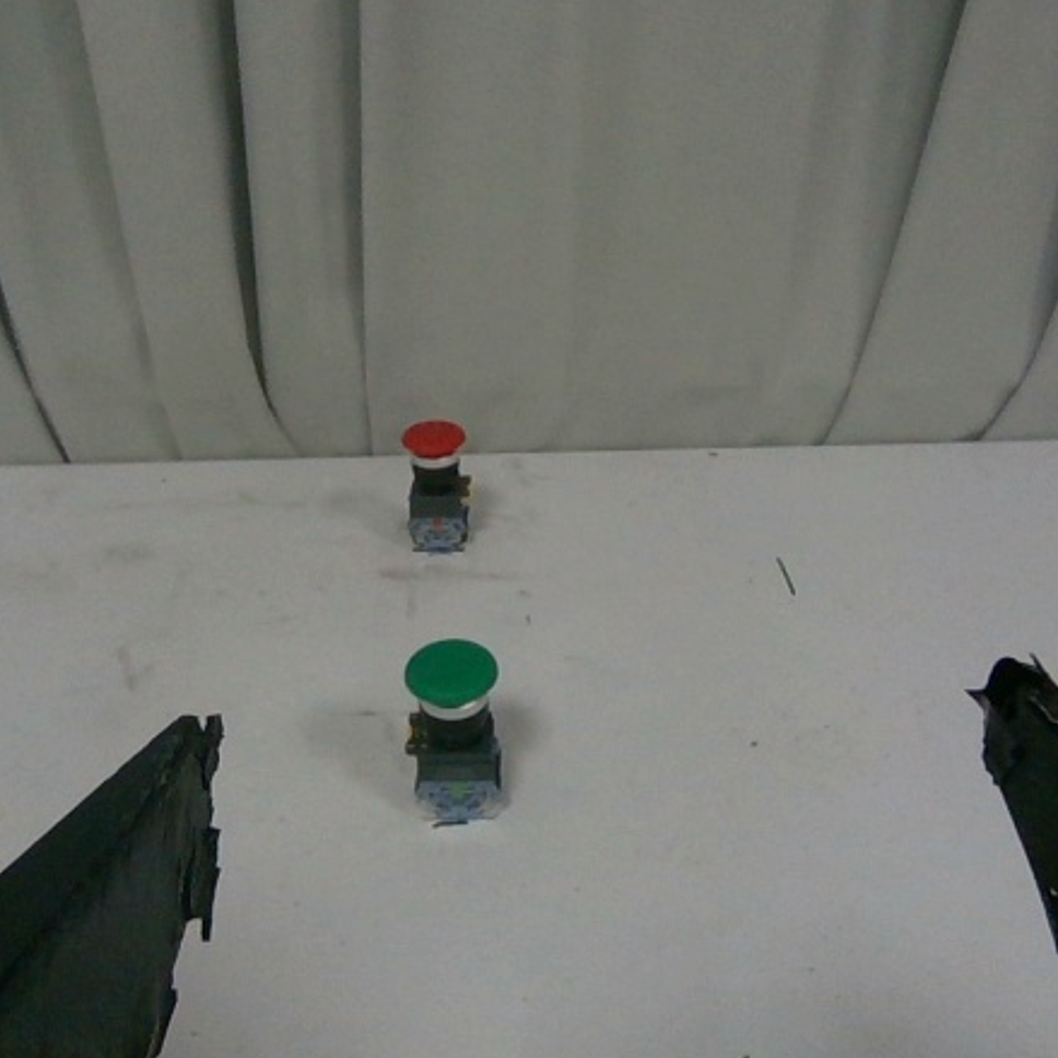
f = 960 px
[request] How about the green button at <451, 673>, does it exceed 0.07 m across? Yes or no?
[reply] No.
